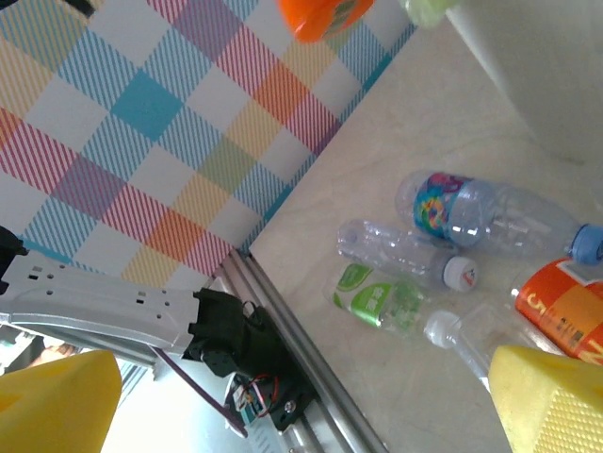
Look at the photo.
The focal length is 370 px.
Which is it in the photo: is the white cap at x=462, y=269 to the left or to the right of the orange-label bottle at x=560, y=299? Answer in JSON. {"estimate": "left"}
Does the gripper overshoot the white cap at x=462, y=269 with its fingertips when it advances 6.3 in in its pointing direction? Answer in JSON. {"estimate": false}
